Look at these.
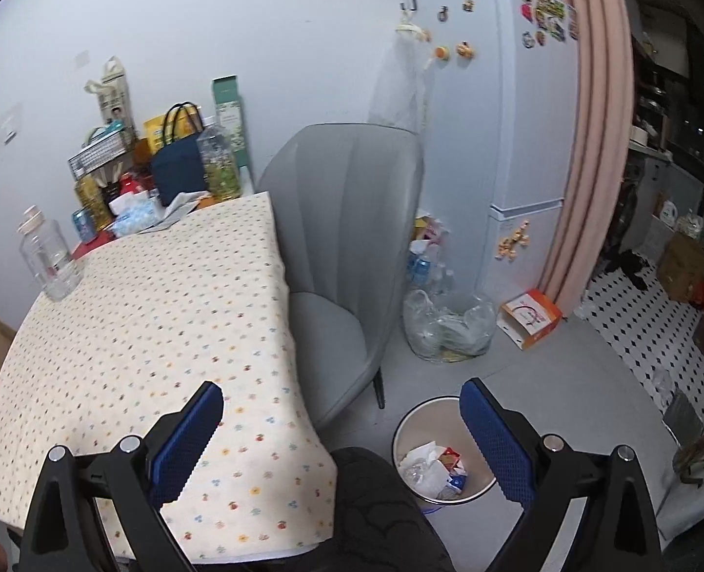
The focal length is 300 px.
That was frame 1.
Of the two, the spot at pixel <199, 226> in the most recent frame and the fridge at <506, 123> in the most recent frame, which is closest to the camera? The spot at pixel <199, 226> in the most recent frame.
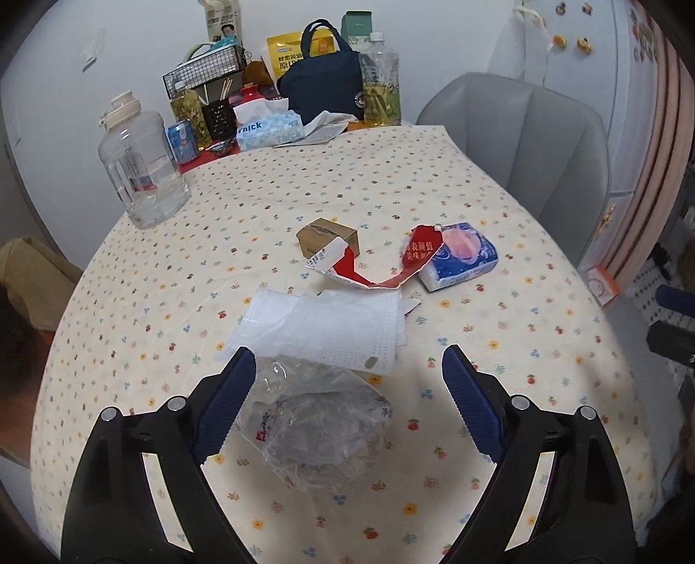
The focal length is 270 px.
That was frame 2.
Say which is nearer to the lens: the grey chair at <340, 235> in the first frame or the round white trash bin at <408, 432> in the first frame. The round white trash bin.
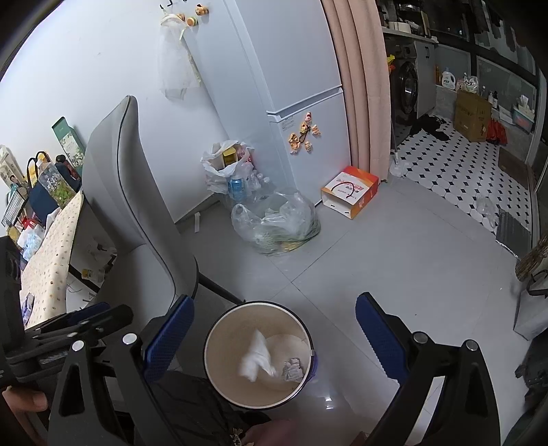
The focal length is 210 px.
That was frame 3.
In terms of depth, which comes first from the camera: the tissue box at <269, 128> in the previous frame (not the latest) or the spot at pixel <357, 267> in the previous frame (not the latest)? The spot at pixel <357, 267> in the previous frame (not the latest).
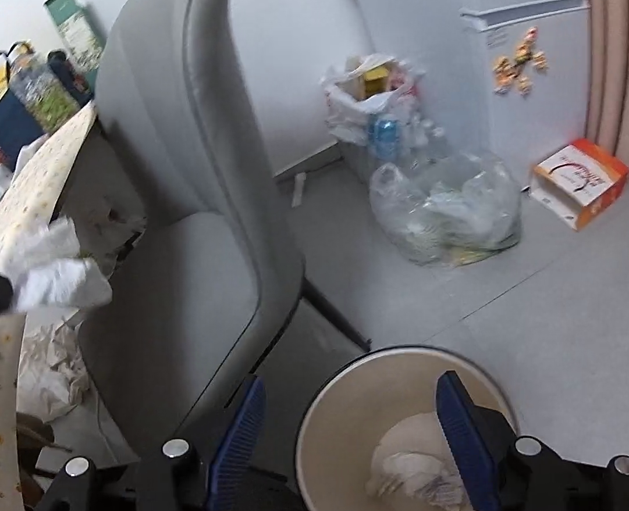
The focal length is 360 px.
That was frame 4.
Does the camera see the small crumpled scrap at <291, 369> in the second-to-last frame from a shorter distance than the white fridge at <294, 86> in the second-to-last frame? Yes.
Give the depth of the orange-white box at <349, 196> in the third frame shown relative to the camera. 38.7 inches.
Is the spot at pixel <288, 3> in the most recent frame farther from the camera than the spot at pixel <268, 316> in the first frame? Yes.
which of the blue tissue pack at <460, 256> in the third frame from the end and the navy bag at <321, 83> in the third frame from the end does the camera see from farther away The navy bag.
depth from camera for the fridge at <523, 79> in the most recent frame 26.0 inches.
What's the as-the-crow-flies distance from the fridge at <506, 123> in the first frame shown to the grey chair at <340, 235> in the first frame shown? 24.7 inches.
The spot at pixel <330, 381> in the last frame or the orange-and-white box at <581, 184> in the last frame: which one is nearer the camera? The spot at pixel <330, 381> in the last frame.
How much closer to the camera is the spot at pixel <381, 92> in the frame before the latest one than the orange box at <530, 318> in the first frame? 18.5 inches.
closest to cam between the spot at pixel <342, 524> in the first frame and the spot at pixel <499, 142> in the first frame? The spot at pixel <342, 524> in the first frame.
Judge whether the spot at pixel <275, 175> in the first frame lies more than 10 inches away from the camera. Yes.
